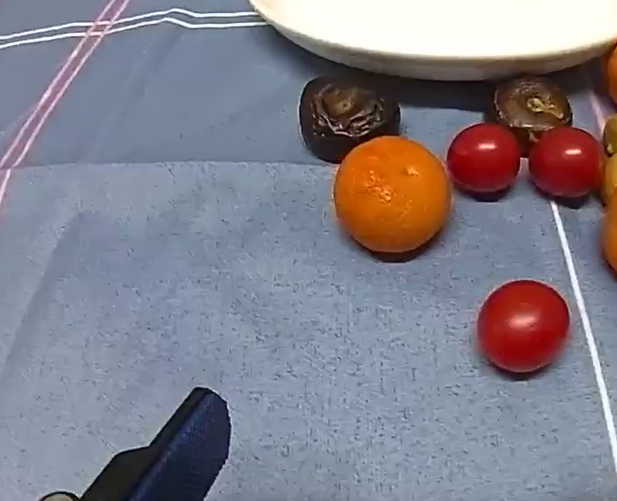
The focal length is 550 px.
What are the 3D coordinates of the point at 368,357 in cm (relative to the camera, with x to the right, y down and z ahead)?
(2.0, 3.6, 18.3)

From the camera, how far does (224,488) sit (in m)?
0.162

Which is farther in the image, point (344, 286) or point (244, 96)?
point (244, 96)

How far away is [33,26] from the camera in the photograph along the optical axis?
0.374m

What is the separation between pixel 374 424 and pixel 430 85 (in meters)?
0.175

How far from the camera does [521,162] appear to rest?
22.7 centimetres

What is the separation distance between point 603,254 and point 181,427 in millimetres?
171

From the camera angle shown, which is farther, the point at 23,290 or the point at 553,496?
the point at 23,290

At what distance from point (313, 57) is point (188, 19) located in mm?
109

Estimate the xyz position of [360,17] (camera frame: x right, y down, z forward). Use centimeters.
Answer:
(2.6, -14.1, 31.0)

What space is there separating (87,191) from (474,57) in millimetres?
192

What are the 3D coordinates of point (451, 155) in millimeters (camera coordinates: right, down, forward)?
(57, -39, 214)

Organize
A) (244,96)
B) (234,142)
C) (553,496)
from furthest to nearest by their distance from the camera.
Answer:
(244,96), (234,142), (553,496)

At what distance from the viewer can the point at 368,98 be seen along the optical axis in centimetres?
23.6

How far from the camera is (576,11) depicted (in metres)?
0.291

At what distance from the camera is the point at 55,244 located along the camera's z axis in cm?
23.5

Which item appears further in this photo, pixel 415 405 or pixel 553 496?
pixel 415 405

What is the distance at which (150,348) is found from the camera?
19.7 centimetres

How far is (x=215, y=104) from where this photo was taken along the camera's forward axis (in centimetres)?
27.9

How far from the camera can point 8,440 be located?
0.181 metres

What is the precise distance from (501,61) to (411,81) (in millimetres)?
57

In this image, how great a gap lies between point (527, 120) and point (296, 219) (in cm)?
10.9

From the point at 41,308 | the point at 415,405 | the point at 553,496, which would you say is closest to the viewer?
the point at 553,496
